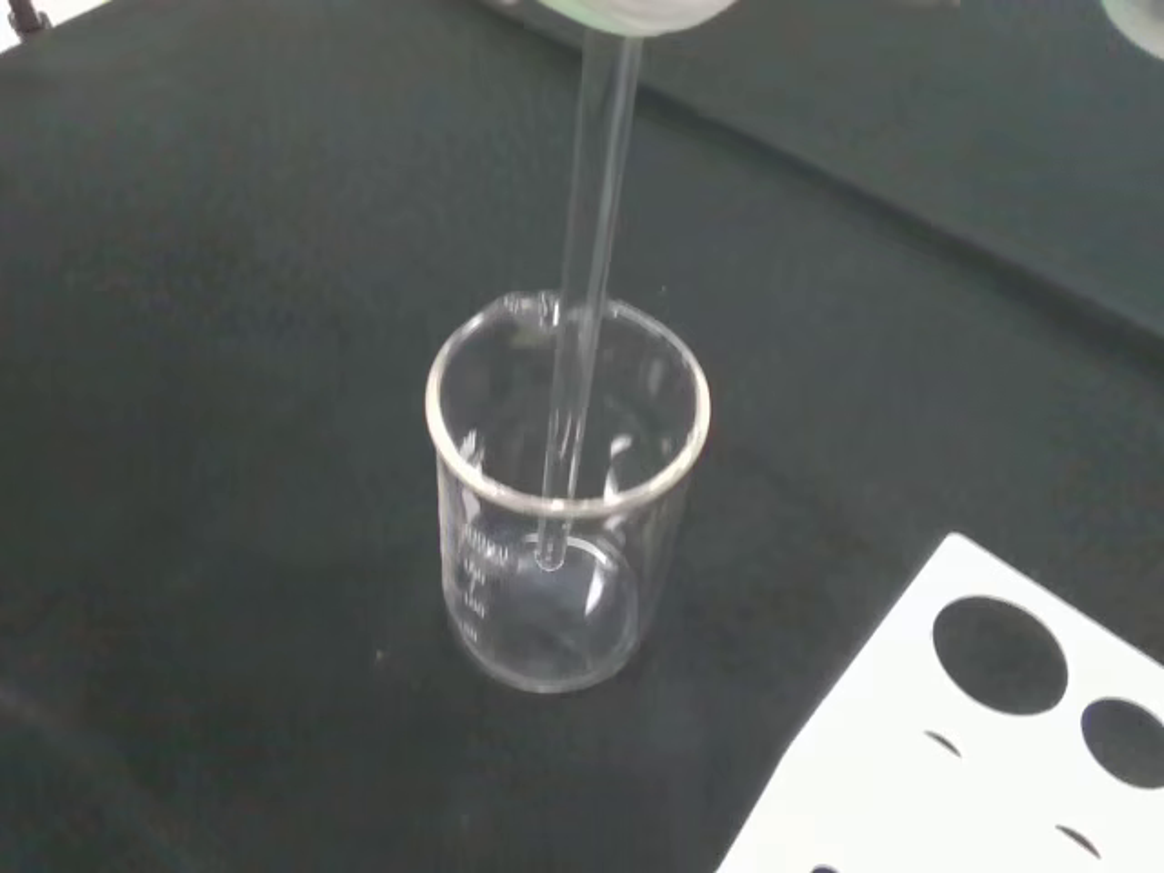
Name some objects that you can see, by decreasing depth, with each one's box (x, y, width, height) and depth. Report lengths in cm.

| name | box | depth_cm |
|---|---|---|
| clear glass beaker | [426, 293, 283, 400] | 28.9 |
| white rack with holes | [720, 535, 444, 338] | 23.6 |

